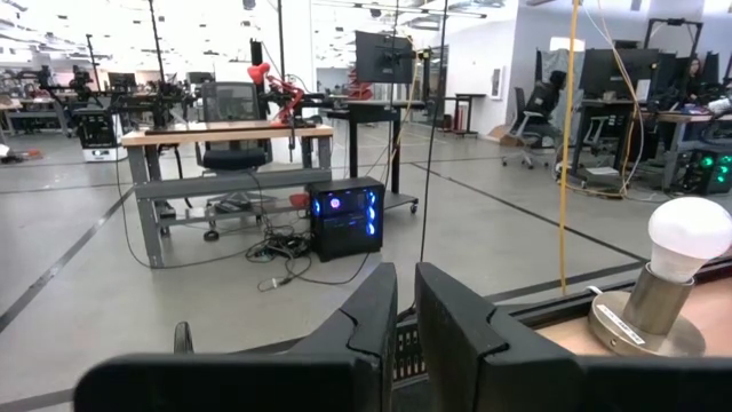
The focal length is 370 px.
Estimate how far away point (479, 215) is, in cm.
326.4
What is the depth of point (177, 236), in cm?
275.6
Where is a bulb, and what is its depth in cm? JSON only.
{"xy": [690, 224], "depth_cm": 31.3}
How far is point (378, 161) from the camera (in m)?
3.720
